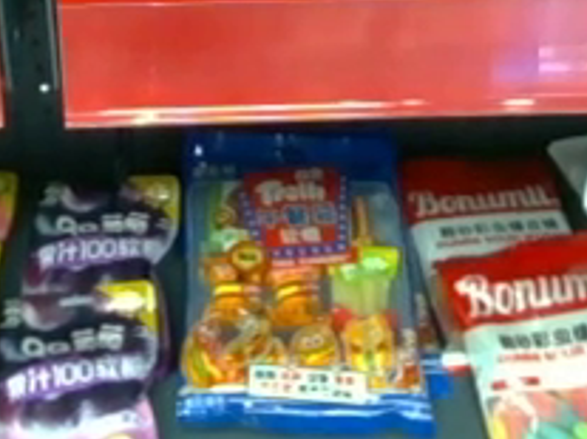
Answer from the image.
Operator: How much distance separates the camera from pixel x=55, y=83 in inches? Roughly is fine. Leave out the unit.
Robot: 9
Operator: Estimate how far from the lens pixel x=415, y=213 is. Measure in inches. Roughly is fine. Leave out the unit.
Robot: 25
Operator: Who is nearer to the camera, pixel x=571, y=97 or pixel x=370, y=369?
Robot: pixel x=571, y=97
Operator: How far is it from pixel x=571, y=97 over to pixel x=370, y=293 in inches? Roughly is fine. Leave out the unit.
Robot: 14
